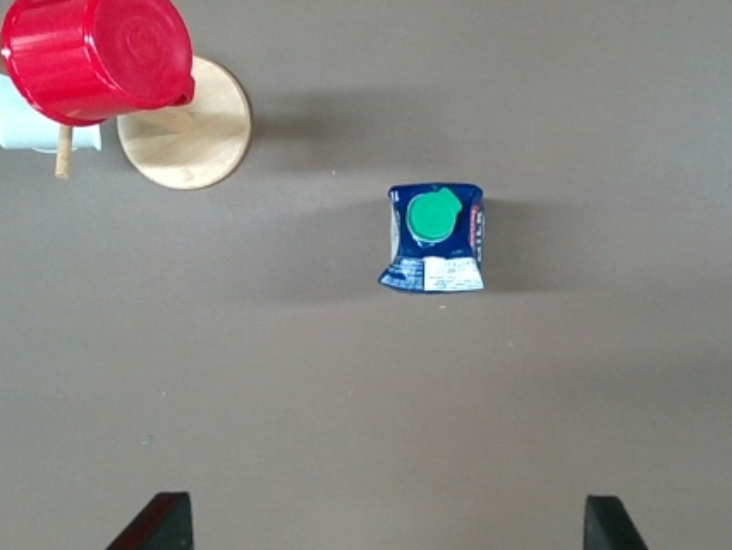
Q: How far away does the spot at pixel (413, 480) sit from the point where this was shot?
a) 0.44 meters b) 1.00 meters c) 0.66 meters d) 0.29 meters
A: c
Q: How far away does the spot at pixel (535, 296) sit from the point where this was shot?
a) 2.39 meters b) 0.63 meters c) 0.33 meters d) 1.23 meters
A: b
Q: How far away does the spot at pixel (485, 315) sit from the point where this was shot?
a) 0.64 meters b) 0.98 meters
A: a
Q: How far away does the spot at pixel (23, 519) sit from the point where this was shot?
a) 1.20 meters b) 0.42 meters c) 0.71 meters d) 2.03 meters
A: c
